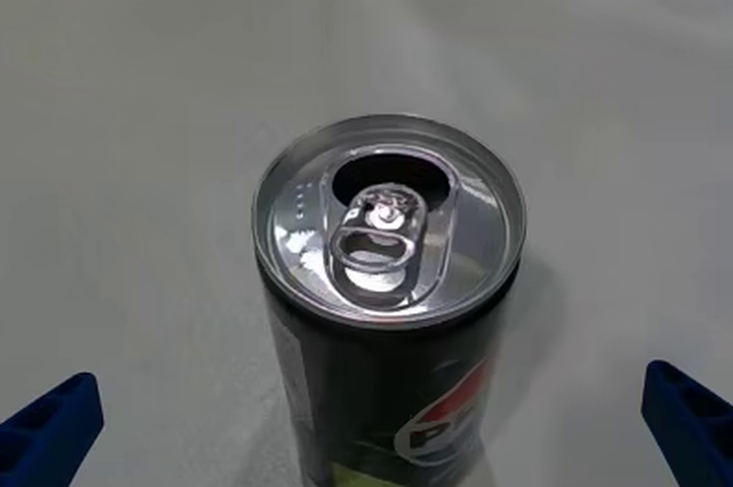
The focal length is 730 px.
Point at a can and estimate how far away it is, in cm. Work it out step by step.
Position in the image: (386, 281)
Endpoints: (270, 315), (503, 315)
Size in the image = 503 - 270 = 233 px
Actual size ≈ 4.4 cm
Distance from the camera = focal length * actual size / size in the image = 730 * 4.4 / 233 = 13.8 cm
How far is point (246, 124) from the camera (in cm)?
30.5
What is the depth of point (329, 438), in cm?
16.3
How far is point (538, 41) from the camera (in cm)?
34.3
